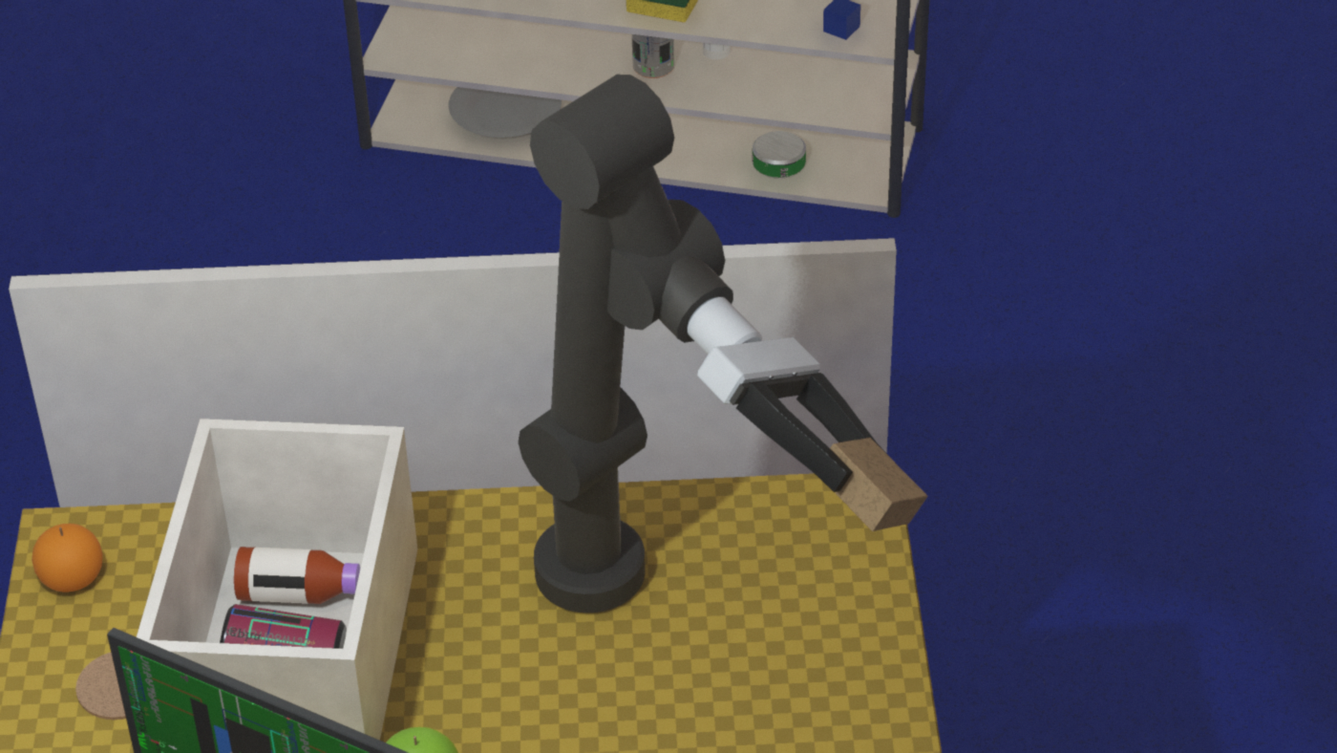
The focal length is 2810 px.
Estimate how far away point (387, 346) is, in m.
3.000
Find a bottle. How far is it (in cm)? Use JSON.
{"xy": [291, 575], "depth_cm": 274.6}
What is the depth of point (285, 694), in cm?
254.2
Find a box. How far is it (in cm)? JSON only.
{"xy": [877, 485], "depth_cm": 233.7}
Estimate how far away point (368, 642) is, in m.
2.570
